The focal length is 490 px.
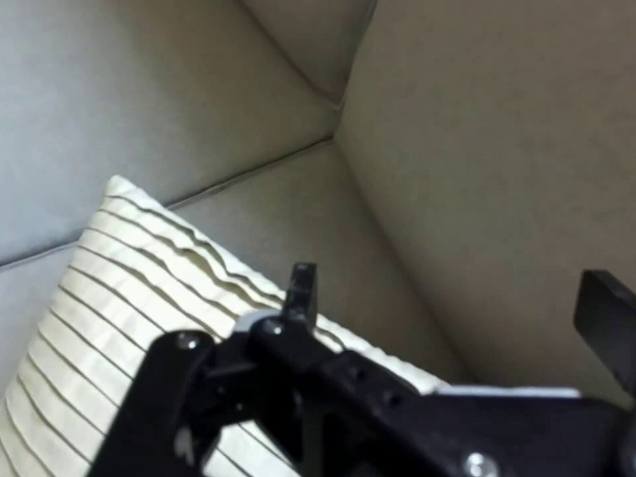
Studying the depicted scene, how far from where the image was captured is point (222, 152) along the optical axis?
539 mm

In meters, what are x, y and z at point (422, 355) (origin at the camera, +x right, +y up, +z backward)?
(0.091, -0.101, -0.416)

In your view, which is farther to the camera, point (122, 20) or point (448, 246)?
point (122, 20)

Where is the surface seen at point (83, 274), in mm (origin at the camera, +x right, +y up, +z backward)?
(-146, -23, -314)

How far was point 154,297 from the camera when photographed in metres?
0.30

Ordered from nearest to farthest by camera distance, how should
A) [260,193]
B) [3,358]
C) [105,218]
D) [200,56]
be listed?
1. [105,218]
2. [3,358]
3. [260,193]
4. [200,56]

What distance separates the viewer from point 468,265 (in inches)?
13.88

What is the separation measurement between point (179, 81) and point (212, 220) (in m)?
0.21

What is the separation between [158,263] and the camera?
1.025ft

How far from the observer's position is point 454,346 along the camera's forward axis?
414 millimetres

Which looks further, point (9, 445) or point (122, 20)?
point (122, 20)

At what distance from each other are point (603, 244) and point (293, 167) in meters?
0.33

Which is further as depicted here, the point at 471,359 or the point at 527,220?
the point at 471,359

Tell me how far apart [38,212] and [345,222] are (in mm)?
301

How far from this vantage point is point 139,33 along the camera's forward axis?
619 mm

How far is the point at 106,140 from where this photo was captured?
0.54 meters

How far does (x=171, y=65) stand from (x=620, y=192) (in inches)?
20.59

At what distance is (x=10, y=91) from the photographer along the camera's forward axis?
1.826 ft

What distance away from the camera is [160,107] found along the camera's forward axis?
0.57 metres

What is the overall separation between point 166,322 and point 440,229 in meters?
0.21

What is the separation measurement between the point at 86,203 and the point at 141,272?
241 millimetres

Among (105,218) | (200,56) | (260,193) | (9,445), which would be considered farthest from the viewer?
(200,56)

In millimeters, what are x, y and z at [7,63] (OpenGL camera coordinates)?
(-350, 198, -574)
